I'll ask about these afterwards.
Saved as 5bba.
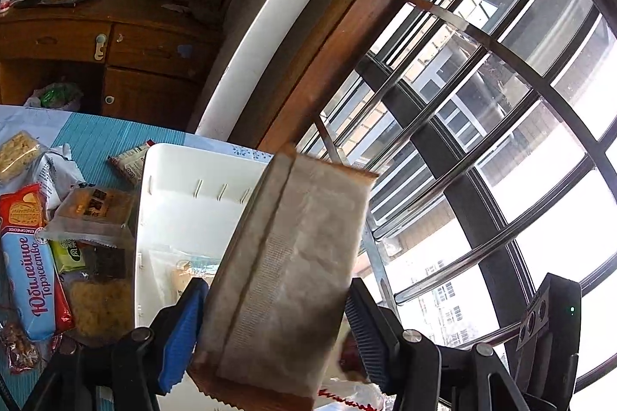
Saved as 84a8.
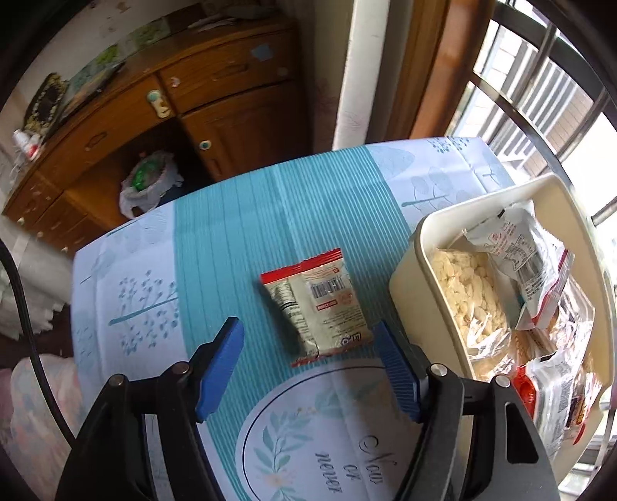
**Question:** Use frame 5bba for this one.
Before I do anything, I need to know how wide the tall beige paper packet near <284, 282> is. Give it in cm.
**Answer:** 5.4 centimeters

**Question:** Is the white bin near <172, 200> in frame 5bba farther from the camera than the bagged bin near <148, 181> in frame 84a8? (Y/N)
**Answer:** N

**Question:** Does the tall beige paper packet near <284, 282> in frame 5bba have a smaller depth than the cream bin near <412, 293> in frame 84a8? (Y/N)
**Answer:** Y

